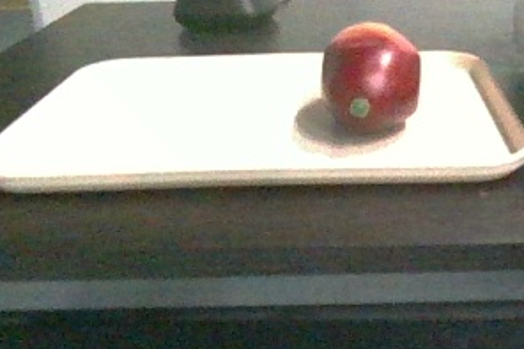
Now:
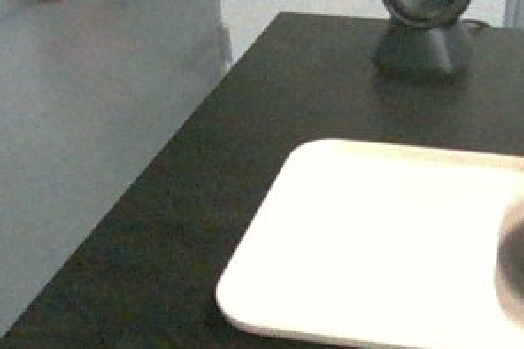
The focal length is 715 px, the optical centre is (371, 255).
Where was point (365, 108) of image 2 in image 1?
[167, 50]
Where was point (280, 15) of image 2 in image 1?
[85, 4]
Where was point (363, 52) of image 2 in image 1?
[169, 17]
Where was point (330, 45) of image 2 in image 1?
[134, 17]
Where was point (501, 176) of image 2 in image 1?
[303, 75]
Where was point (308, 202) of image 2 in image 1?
[98, 106]
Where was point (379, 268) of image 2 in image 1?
[170, 138]
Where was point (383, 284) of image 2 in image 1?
[173, 147]
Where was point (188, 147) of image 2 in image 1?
out of view
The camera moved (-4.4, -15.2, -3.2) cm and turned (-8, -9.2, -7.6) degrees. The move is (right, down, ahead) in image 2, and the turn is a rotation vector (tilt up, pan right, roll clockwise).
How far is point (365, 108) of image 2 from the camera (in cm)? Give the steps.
In image 1: (167, 50)
Lens distortion: small
Without the rotation = (167, 50) rotated by (8, 9.2, 7.6) degrees = (315, -74)
Disparity in y = -74 - 108 = -182 px
Pixels from centre = -74 - 255 = -329 px
Depth = (focal length · move down - pixels from centre · move ahead) / disparity = (715 · (-15.2) - (-329) · (-3.2)) / (-182) = (-10868 - 1052.8) / (-182) = -11920.8 / (-182) = 65.5 cm
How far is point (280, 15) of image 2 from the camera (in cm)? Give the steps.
In image 1: (85, 4)
Lens distortion: small
Without the rotation = (85, 4) rotated by (8, 9.2, 7.6) degrees = (240, -129)
Disparity in y = -129 - 15 = -144 px
Pixels from centre = -129 - 255 = -384 px
Depth = (focal length · move down - pixels from centre · move ahead) / disparity = (715 · (-15.2) - (-384) · (-3.2)) / (-144) = (-10868 - 1228.8) / (-144) = -12096.8 / (-144) = 84.0 cm
